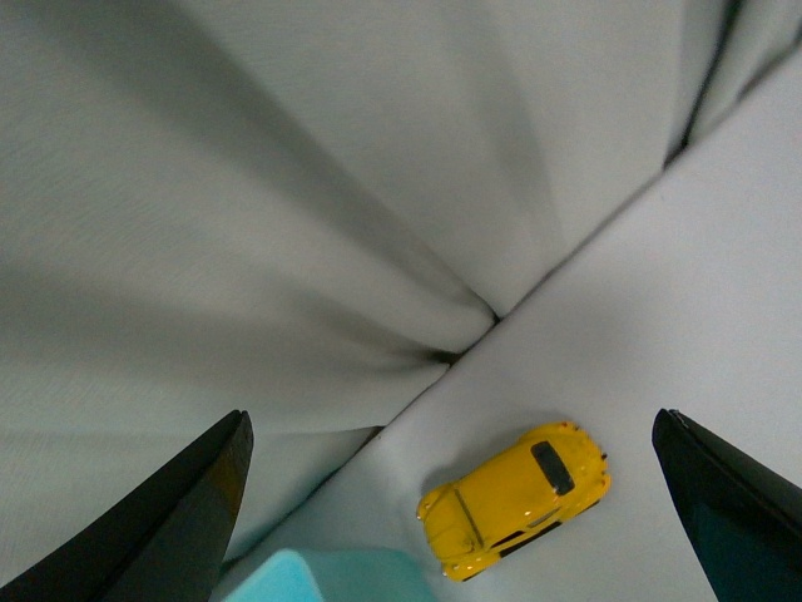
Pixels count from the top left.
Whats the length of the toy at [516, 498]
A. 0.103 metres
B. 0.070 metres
A.
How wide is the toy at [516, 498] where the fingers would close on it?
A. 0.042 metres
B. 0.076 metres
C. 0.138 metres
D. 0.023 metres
A.
